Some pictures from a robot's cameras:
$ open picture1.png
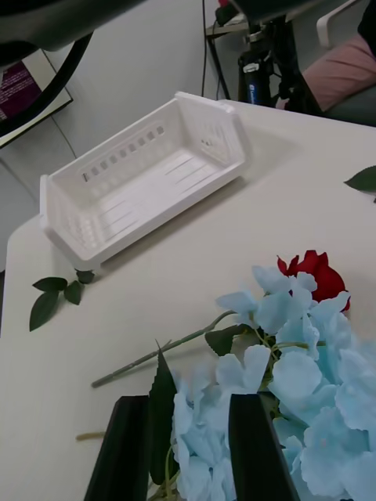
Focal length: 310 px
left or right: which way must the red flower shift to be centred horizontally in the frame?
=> left
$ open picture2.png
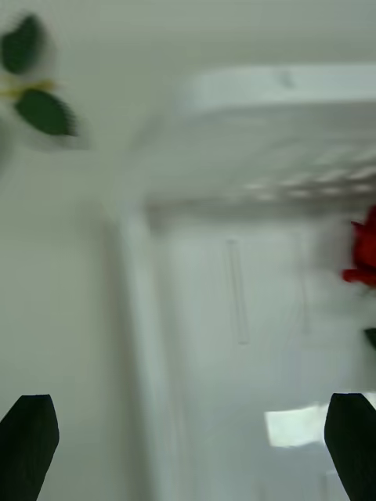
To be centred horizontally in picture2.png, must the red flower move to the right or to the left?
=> left
